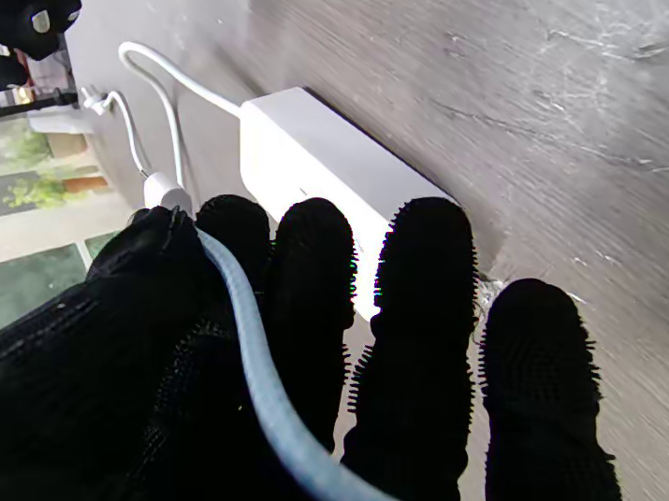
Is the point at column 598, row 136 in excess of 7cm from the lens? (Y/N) Y.
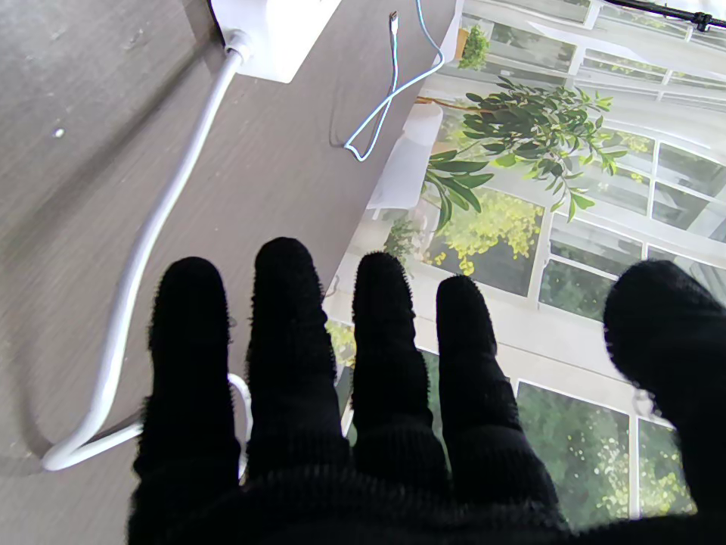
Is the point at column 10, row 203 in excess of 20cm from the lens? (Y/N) N.
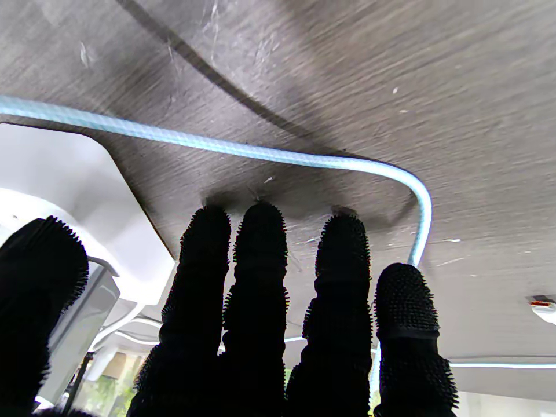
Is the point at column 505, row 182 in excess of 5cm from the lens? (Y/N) Y.
